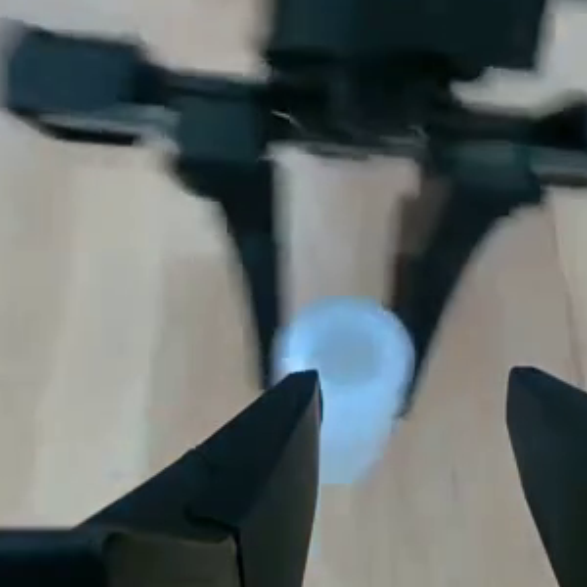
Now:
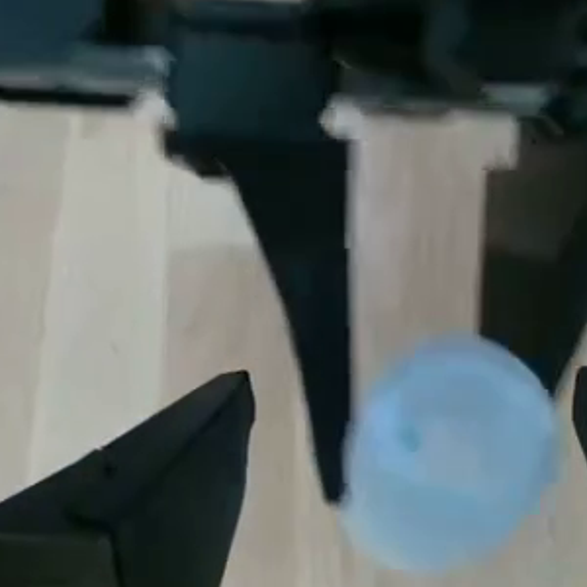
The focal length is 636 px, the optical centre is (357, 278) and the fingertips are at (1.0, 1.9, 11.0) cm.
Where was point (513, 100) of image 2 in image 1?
[403, 147]
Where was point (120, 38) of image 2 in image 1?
[141, 100]
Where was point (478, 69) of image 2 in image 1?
[364, 125]
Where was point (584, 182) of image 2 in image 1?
[447, 202]
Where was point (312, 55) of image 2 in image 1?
[256, 110]
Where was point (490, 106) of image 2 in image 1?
[391, 152]
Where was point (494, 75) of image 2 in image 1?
[379, 129]
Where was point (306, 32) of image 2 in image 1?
[253, 97]
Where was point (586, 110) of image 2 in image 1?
[448, 154]
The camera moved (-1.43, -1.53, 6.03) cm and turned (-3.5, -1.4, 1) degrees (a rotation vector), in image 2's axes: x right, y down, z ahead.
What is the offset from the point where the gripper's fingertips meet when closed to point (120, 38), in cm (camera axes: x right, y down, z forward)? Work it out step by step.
Match in image 1: (141, 100)
Lens distortion: small
With the camera's turn undone = (141, 100) rotated by (3.5, 1.4, -1) degrees = (151, 63)
Parallax in x = 151 - 120 = 31 px
Pixels from centre = 151 - 357 = -206 px
Depth = (focal length * move right - pixels from centre * move ahead) / parallax = (636 * (-1.43) - (-206) * 6.03) / 31 = (-909.48 - (-1242.18)) / 31 = 332.7 / 31 = 10.7 cm
Right of the camera = (x - centre x) * depth / focal length = (120 - 357) * 10.7 / 636 = -4.0 cm
Down from the camera = (y - centre y) * depth / focal length = (38 - 278) * 10.7 / 636 = -4.0 cm
From the fingertips = (right, down, depth) - fingertips = (-4.0, -4.0, 10.7) - (1.0, 1.9, 11.0) = (-5.0, -5.9, -0.3) cm
Between the fingers? no
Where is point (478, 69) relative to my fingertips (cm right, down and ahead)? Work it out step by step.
Match in image 1: (364, 125)
Lens distortion: small
With the camera's turn undone = (364, 125) rotated by (3.5, 1.4, -1) degrees = (377, 83)
Parallax in x = 377 - 478 = -101 px
Pixels from centre = 377 - 357 = 20 px
Depth = (focal length * move right - pixels from centre * move ahead) / parallax = (636 * (-1.43) - 20 * 6.03) / (-101) = (-909.48 - 120.6) / (-101) = -1030.08 / (-101) = 10.2 cm
Right of the camera = (x - centre x) * depth / focal length = (478 - 357) * 10.2 / 636 = 1.9 cm
Down from the camera = (y - centre y) * depth / focal length = (69 - 278) * 10.2 / 636 = -3.4 cm
From the fingertips = (right, down, depth) - fingertips = (1.9, -3.4, 10.2) - (1.0, 1.9, 11.0) = (0.9, -5.3, -0.8) cm
Between the fingers? no
